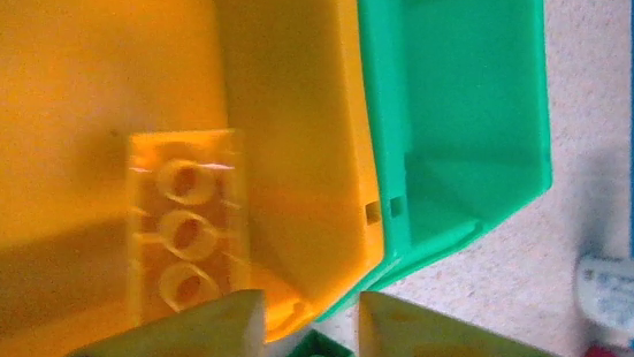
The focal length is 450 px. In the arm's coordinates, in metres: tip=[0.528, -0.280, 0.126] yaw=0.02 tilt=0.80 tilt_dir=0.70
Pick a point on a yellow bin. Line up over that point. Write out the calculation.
Yellow bin: at (113, 7)
Where the gripper would land: (144, 236)
Gap right in the picture ≈ -0.013 m
Gap up in the picture ≈ 0.087 m
Picture right, in the arm's axes = (cos(yaw), sin(yaw)) = (cos(0.02), sin(0.02)) = (1.000, 0.020)
Picture up, in the arm's axes = (-sin(yaw), cos(yaw)) = (-0.020, 1.000)
Move = gap right × picture right + gap up × picture up = -0.013 × (1.000, 0.020) + 0.087 × (-0.020, 1.000) = (-0.015, 0.087) m
Goal = tip + move = (0.528, -0.280) + (-0.015, 0.087) = (0.513, -0.193) m
Length of the move = √((-0.015)² + 0.087²) = 0.088 m
Already lined up (within 0.02 m)? 0.088 ≥ 0.02, so no
